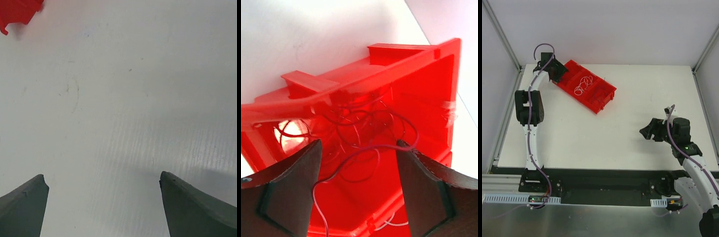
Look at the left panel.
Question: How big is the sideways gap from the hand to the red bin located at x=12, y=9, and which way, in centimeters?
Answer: 12.4 cm to the left

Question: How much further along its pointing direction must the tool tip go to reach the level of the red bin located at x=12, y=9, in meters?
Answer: around 0.264 m

